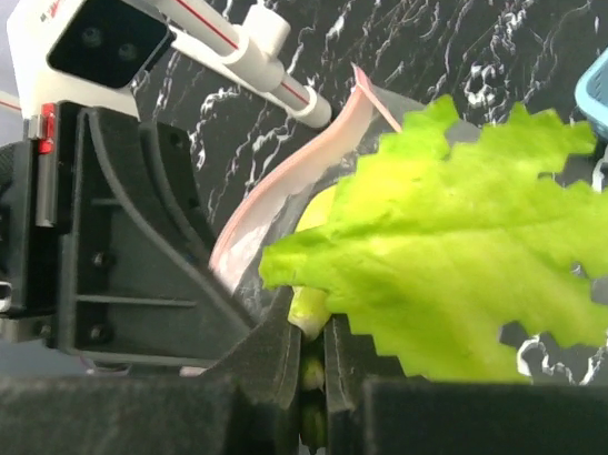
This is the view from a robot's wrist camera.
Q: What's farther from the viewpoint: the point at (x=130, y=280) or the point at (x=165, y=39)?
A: the point at (x=165, y=39)
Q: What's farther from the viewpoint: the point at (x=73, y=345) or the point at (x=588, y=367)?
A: the point at (x=588, y=367)
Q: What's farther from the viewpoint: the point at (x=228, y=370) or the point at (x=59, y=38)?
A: the point at (x=59, y=38)
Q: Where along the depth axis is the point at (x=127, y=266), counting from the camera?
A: 0.197 m
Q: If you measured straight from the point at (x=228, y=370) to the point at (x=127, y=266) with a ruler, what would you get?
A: 0.129 m
